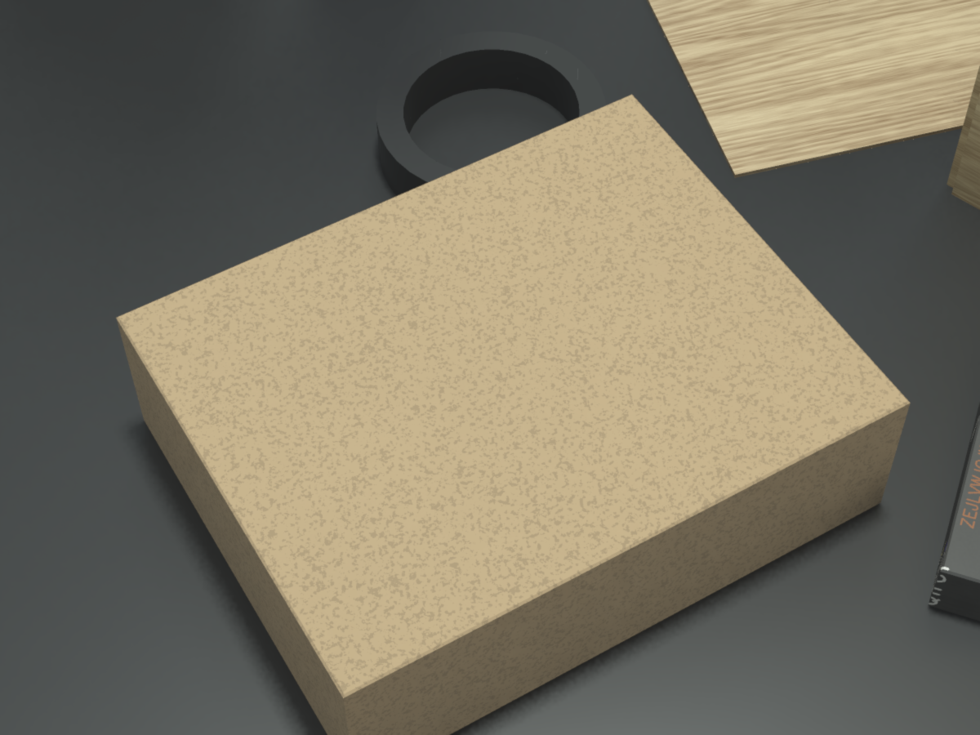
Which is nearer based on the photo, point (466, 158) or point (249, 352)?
point (249, 352)

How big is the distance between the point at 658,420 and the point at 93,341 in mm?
246

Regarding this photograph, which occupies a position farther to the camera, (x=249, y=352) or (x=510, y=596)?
(x=249, y=352)

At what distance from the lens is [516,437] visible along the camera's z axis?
0.64m

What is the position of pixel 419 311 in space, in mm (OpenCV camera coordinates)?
(-26, -20, 673)

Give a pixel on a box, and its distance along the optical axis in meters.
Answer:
[507,421], 0.643 meters

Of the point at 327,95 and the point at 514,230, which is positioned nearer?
the point at 514,230

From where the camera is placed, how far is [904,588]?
677 mm

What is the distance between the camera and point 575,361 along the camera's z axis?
659 mm

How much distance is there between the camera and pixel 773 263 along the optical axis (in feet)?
2.25

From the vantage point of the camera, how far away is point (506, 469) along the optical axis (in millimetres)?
631

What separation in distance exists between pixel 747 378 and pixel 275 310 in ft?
0.57

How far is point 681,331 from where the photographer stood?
667mm

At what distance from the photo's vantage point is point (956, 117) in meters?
0.82

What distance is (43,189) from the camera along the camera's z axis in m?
0.80

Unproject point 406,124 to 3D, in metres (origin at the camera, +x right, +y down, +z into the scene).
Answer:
(-0.037, -0.107, 0.809)

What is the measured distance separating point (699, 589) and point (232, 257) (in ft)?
0.82

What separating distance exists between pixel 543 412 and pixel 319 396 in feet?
0.26
